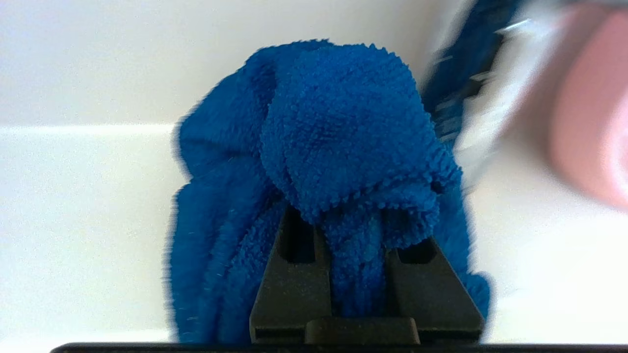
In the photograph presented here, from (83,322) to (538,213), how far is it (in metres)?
0.220

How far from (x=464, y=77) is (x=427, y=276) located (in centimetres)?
8.2

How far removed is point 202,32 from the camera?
16.4cm

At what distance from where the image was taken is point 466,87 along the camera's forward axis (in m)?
0.126

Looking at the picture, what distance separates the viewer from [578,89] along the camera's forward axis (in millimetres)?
151

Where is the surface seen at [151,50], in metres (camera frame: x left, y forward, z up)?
(0.086, 0.166, 0.069)

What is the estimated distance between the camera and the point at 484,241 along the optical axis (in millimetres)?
157

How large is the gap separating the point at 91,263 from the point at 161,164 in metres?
0.064

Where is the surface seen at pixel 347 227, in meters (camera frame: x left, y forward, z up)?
(-0.009, 0.084, -0.012)

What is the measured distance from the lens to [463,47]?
114mm

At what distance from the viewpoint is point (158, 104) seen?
187mm

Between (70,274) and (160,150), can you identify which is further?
(160,150)

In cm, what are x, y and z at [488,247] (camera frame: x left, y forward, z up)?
(-8.6, 15.5, -3.3)

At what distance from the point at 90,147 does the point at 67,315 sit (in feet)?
0.339

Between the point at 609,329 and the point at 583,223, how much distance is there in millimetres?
54

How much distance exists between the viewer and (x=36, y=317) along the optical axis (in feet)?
0.413

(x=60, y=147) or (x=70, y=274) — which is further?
(x=60, y=147)

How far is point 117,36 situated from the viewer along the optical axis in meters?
0.161

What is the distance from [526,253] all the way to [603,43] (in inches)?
3.93

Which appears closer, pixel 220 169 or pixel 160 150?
pixel 220 169

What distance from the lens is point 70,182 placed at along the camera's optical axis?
0.173 metres
